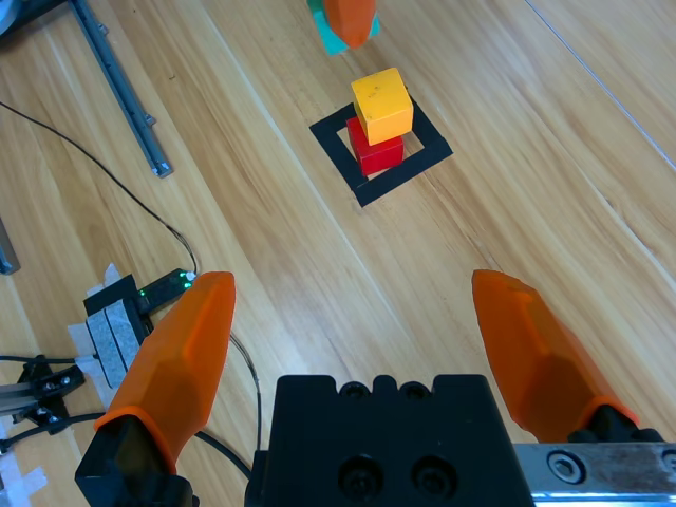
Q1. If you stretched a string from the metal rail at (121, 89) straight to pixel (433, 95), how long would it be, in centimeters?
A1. about 32.7 cm

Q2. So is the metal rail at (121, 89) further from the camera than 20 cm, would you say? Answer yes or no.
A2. yes

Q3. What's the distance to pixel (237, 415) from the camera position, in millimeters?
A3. about 372 mm

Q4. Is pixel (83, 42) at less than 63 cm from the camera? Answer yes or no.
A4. yes

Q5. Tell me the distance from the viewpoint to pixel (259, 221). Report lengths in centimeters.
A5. about 40.5 cm

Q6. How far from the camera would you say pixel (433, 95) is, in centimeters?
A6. about 41.0 cm

